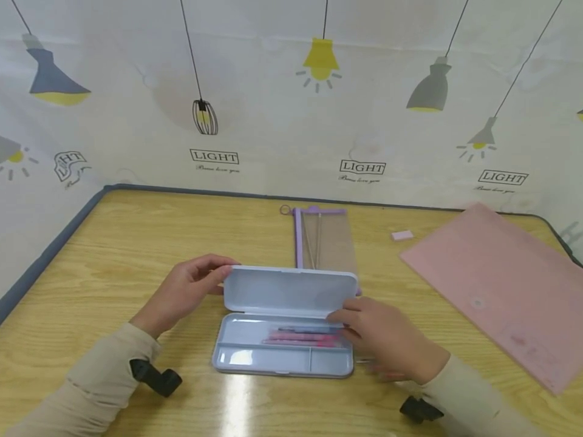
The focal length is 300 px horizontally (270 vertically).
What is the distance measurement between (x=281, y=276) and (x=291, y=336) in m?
0.105

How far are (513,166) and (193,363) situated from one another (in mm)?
688

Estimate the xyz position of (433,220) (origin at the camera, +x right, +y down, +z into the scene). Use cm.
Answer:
(30.7, 0.5, 63.6)

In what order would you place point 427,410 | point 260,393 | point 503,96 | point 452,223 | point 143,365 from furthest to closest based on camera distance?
1. point 452,223
2. point 503,96
3. point 260,393
4. point 143,365
5. point 427,410

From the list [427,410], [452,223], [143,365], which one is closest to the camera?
[427,410]

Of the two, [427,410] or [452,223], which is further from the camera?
[452,223]

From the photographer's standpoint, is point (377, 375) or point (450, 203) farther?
point (450, 203)

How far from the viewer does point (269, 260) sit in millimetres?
568

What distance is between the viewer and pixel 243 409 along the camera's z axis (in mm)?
404

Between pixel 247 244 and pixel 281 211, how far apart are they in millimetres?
115

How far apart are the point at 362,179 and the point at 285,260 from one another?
0.246 m

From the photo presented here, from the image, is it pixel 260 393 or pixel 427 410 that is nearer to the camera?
pixel 427 410

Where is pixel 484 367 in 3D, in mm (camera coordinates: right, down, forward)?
(289, 249, 434)

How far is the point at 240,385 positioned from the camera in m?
0.424

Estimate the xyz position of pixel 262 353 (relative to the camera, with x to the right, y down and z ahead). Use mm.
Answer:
(-41, 217, 444)

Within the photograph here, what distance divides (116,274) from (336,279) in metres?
0.382

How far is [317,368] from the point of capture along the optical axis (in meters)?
0.429

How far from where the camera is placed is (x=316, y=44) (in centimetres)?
43.5

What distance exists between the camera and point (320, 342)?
17.89 inches

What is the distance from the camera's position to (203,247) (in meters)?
0.597

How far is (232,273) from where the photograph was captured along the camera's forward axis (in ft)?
1.488

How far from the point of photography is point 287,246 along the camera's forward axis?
1.944 ft

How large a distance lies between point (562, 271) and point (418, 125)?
0.397m
